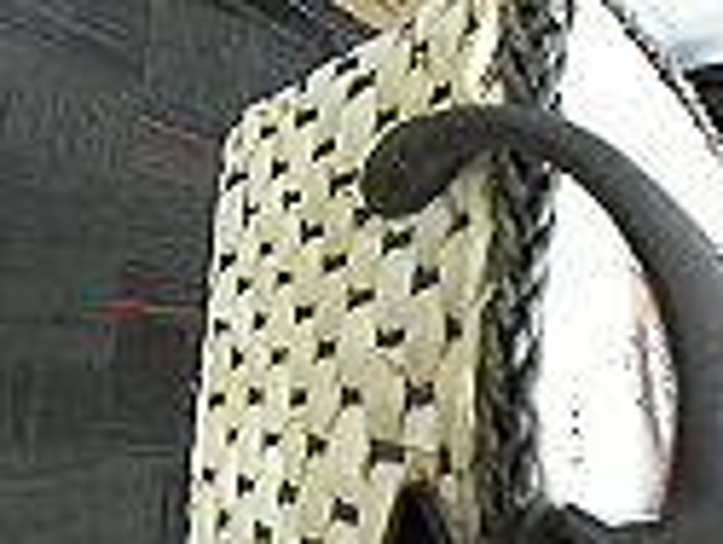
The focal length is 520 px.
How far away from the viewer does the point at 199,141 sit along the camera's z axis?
0.97 meters

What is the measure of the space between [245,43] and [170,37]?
171 millimetres

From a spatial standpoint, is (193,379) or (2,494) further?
(193,379)

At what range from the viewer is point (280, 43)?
1163 millimetres

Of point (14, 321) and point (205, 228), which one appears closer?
point (14, 321)

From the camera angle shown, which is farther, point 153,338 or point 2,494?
point 153,338

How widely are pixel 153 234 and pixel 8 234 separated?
0.670 ft

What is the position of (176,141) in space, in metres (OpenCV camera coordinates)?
(-0.330, -0.232, 0.940)

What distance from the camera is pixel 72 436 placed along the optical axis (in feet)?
2.44

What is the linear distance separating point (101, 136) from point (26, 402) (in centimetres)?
42.1

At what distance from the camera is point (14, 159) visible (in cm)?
75.6

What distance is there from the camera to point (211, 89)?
1010 mm

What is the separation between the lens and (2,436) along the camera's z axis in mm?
687

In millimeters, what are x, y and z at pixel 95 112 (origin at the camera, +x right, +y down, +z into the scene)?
(-426, -255, 847)

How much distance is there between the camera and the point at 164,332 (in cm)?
86.4

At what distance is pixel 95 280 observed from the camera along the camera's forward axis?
80.3 centimetres

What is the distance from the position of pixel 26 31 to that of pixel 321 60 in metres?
0.61

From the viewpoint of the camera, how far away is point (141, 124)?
90.0 centimetres

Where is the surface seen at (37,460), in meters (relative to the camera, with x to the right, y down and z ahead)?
(-0.442, 0.257, 0.709)

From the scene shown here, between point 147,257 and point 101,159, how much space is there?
0.17 m

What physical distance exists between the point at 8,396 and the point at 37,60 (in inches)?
19.57
